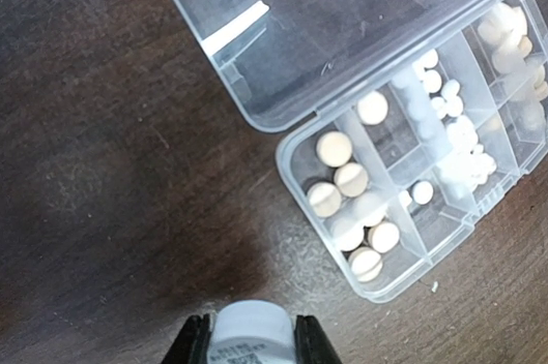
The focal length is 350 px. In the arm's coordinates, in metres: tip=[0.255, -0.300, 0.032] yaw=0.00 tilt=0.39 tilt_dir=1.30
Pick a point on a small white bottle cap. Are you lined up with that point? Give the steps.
Small white bottle cap: pixel (251, 355)
Going straight down, the gripper lands at: (250, 333)
Error right in the picture ≈ -0.001 m
Error up in the picture ≈ 0.003 m
Picture right, in the arm's axes = (cos(yaw), sin(yaw)) = (cos(0.00), sin(0.00)) = (1.000, 0.000)
Picture up, in the arm's axes = (-sin(yaw), cos(yaw)) = (0.000, 1.000)
Move = error right · picture right + error up · picture up = -0.001 · (1.000, 0.000) + 0.003 · (0.000, 1.000) = (-0.001, 0.003) m
Goal = tip + move = (0.255, -0.300) + (-0.001, 0.003) = (0.254, -0.297) m
Distance to move = √((-0.001)² + 0.003²) = 0.003 m
Lined up (within 0.02 m)? 0.003 < 0.02, so yes
